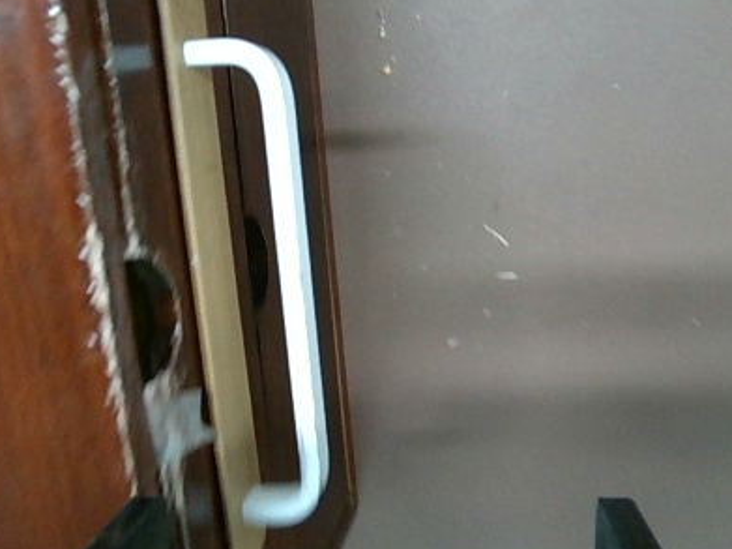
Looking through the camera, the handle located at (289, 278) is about 23 centimetres away.
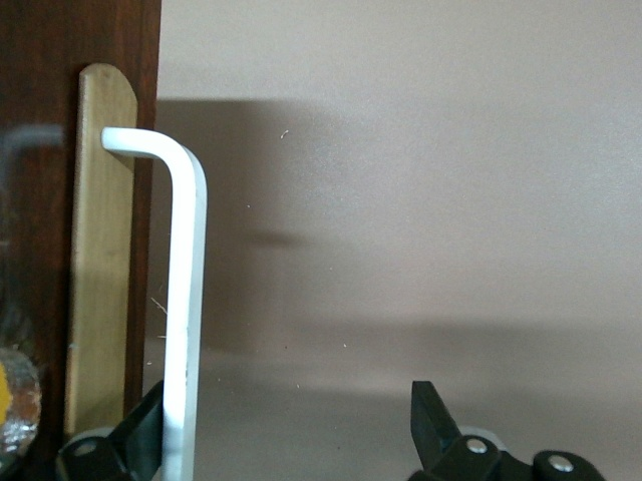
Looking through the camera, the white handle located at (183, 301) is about 12 centimetres away.
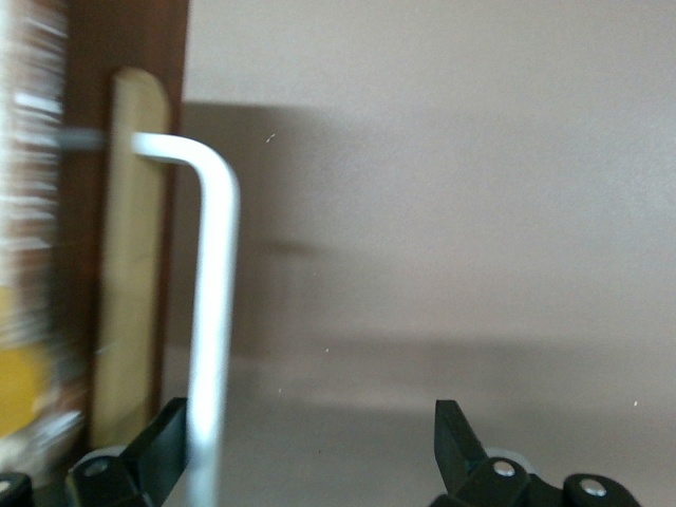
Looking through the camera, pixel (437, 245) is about 27 centimetres away.
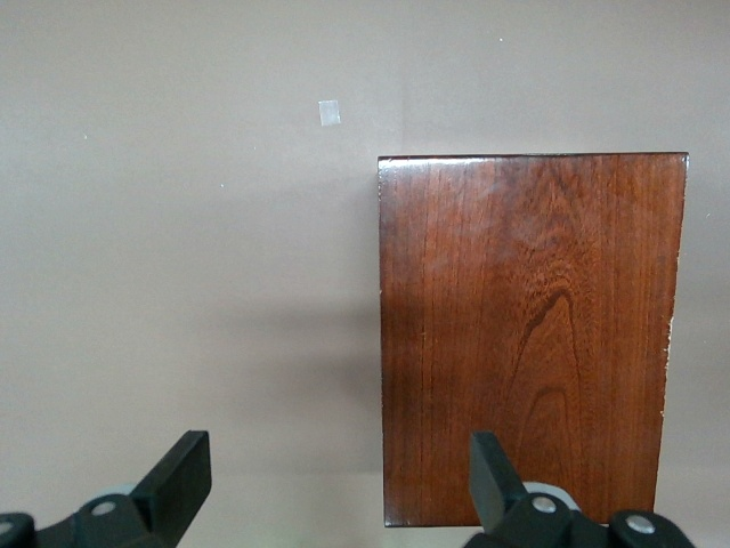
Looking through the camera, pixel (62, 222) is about 58 centimetres away.
